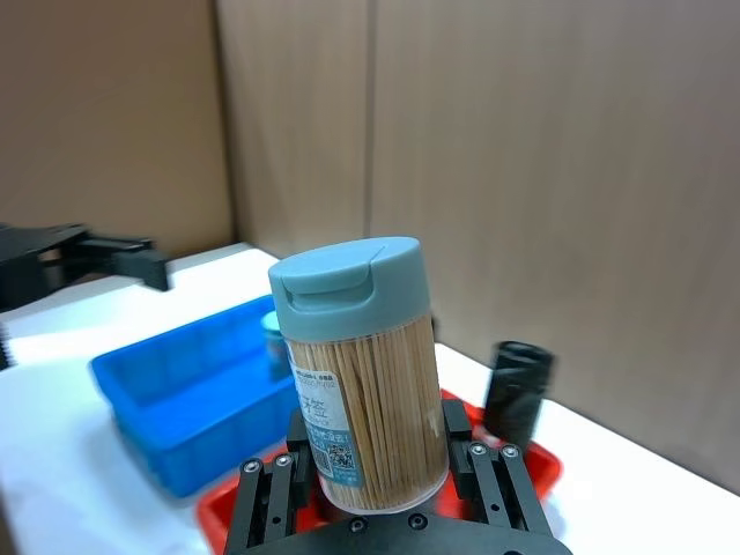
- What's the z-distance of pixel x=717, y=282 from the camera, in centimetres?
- About 39.4 centimetres from the camera.
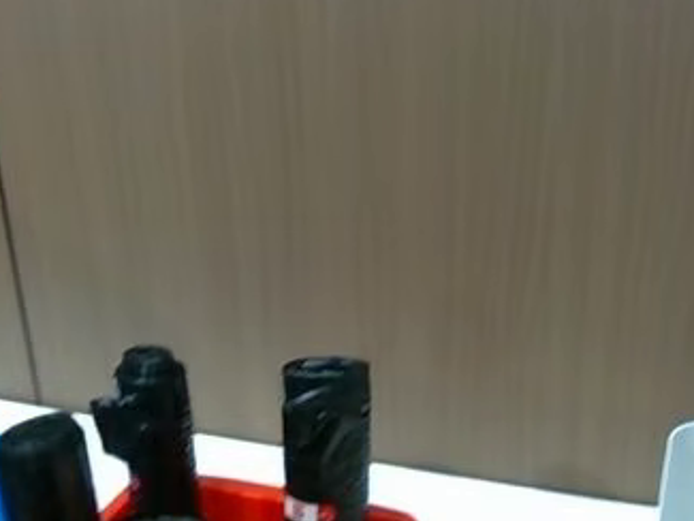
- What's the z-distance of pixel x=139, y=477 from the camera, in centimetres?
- About 45.2 centimetres from the camera.
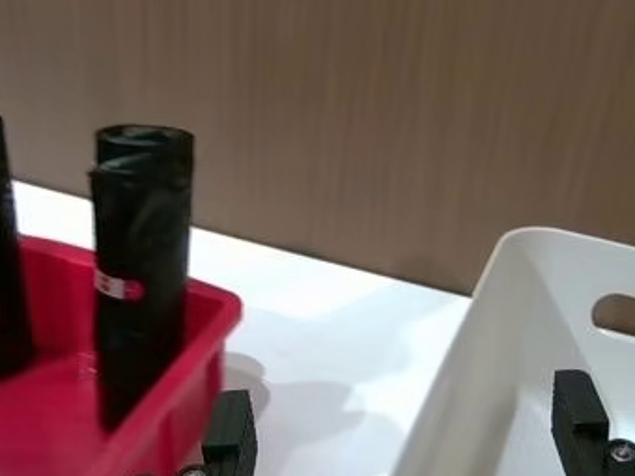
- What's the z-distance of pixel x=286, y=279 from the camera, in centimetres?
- About 55.4 centimetres from the camera.
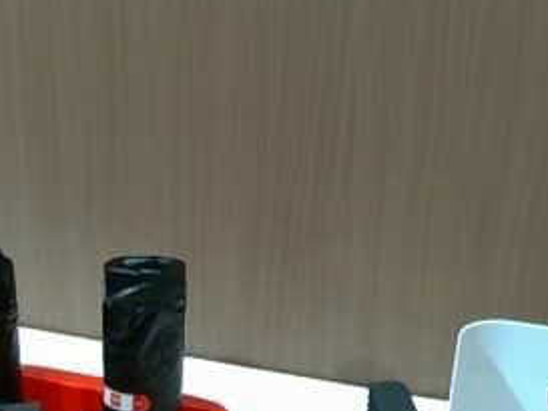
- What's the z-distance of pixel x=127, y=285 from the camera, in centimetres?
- About 41.9 centimetres from the camera.
